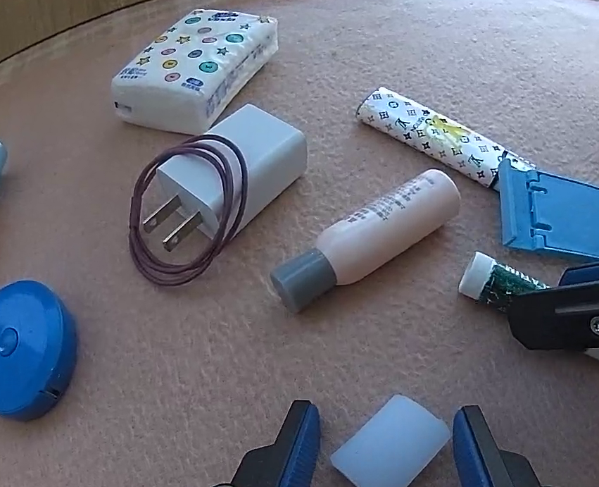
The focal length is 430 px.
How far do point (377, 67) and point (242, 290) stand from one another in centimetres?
14.4

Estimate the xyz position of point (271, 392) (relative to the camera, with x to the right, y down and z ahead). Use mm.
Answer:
(-10, 45, 128)

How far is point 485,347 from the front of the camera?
0.132 meters

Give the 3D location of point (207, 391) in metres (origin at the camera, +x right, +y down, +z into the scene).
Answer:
(-0.030, 0.045, 0.129)

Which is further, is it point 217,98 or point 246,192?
point 217,98

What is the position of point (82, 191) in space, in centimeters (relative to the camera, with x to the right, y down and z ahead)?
(-9.9, -2.6, 17.8)

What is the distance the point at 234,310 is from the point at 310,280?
3.0cm

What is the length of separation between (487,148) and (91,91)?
0.701ft

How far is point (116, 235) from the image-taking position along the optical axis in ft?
0.537

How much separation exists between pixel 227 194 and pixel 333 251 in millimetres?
40

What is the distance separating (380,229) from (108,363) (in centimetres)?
10.3

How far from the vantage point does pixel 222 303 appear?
0.477 feet

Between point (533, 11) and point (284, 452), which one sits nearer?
point (284, 452)

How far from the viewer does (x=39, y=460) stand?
0.116m

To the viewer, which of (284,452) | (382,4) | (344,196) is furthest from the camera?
(382,4)

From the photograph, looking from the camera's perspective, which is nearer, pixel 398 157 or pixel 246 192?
pixel 246 192

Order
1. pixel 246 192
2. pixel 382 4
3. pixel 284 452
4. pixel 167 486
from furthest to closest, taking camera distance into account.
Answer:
1. pixel 382 4
2. pixel 246 192
3. pixel 167 486
4. pixel 284 452

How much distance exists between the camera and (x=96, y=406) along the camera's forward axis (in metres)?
0.127

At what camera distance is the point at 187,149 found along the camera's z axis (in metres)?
0.150

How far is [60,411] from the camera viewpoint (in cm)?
12.6

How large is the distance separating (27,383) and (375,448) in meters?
0.114

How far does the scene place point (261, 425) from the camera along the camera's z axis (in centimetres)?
12.2

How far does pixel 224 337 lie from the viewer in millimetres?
138
